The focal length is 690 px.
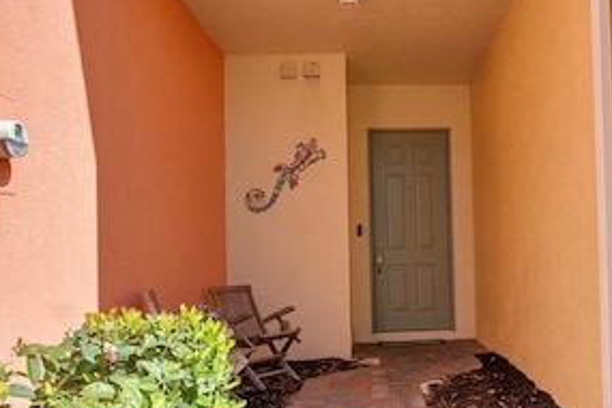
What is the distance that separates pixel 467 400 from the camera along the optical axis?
453 cm

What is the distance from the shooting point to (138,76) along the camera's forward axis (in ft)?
15.0

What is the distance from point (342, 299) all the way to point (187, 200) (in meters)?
1.78

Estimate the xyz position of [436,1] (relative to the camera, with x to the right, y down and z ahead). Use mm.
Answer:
(1015, -1540, 5282)

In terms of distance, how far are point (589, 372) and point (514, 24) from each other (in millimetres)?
2925

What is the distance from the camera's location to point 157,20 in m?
4.92

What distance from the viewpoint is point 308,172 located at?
655 centimetres

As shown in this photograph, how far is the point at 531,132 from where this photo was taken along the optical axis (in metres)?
4.60

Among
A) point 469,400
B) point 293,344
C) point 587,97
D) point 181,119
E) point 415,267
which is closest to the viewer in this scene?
point 587,97

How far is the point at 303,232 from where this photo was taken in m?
6.55

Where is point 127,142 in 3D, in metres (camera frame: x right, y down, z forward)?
(-1.03, -0.35, 4.35)

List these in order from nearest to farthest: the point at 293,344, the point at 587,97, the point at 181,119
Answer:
the point at 587,97, the point at 181,119, the point at 293,344

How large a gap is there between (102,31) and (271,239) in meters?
3.01

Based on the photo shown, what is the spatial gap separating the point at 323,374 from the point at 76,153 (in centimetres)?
295

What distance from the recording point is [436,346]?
7015 mm

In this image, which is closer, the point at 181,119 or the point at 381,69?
the point at 181,119

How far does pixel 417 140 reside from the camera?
769 cm

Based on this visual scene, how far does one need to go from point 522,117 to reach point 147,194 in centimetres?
265

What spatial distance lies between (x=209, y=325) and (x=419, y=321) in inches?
193

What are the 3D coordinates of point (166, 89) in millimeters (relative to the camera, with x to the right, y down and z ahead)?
(-940, -789, 5079)

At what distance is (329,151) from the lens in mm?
6506

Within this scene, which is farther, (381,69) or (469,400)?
(381,69)
